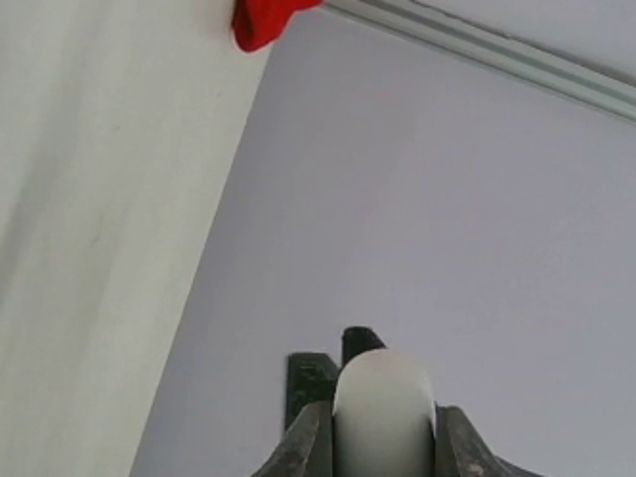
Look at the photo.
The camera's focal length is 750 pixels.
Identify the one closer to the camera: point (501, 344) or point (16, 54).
Point (16, 54)
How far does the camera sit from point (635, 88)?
Roughly 821 mm
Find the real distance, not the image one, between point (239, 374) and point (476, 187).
Roughly 324 mm
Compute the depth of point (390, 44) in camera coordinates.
Roughly 838 mm
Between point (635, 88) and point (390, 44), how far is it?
Roughly 277 mm
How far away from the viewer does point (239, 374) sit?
Roughly 774 mm
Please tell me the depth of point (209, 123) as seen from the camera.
Roughly 563 mm
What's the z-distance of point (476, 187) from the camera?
Roughly 814 mm
